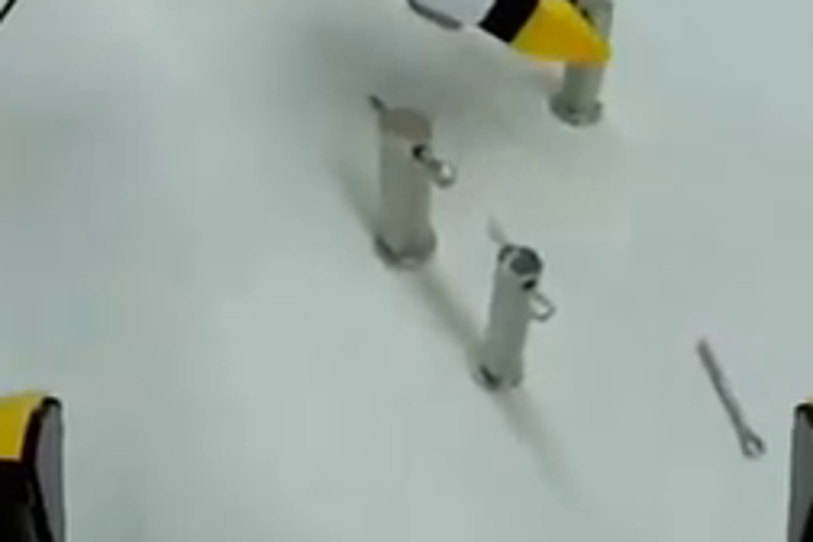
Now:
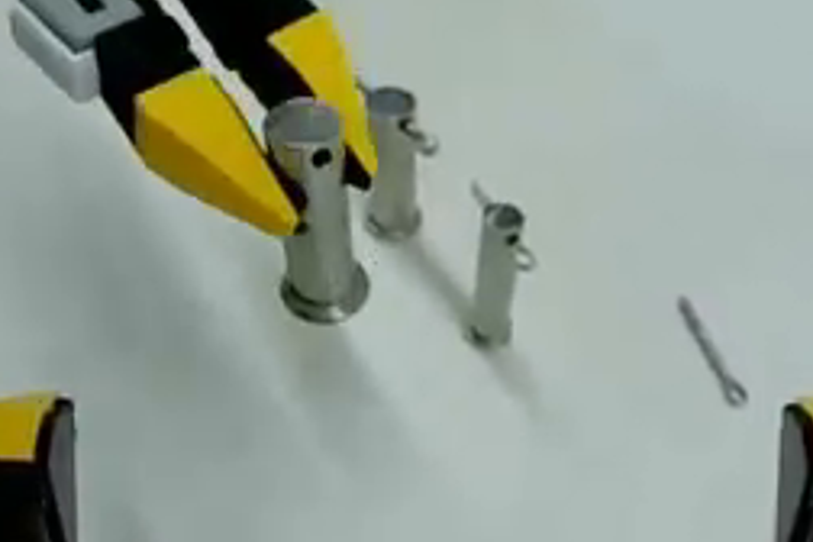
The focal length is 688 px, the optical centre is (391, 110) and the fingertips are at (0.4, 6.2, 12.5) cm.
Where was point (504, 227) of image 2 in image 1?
[521, 272]
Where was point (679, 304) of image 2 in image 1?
[698, 348]
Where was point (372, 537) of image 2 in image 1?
out of view
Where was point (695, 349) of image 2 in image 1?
[714, 396]
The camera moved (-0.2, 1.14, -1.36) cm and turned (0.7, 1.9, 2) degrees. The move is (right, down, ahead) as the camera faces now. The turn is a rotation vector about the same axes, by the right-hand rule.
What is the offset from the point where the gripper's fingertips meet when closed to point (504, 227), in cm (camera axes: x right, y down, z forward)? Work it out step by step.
Match in image 1: (521, 272)
Lens distortion: small
Without the rotation = (521, 272) rotated by (-0.7, -1.9, -2) degrees = (504, 276)
Disparity in y = 276 - 227 = 49 px
Pixels from centre = 276 - 110 = 166 px
Depth = (focal length × move down - pixels from centre × move ahead) / disparity = (688 × 1.14 - 166 × (-1.36)) / 49 = (784.32 - (-225.76)) / 49 = 1010.08 / 49 = 20.6 cm
Right of the camera ≈ 3.5 cm
Down from the camera ≈ 3.6 cm
From the fingertips = (right, down, depth) - fingertips = (3.5, 3.6, 20.6) - (0.4, 6.2, 12.5) = (3.1, -2.6, 8.1) cm
Would closing now pinch that exact spot? no
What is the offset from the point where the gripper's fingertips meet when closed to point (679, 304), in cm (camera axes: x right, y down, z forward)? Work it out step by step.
Match in image 1: (698, 348)
Lens distortion: too large to triangulate
Depth by eye ≈ 25.0 cm
Right of the camera ≈ 11.5 cm
Down from the camera ≈ 7.8 cm
From the fingertips = (right, down, depth) - fingertips = (11.5, 7.8, 25.0) - (0.4, 6.2, 12.5) = (11.1, 1.6, 12.5) cm
Would closing now pinch that exact spot? no
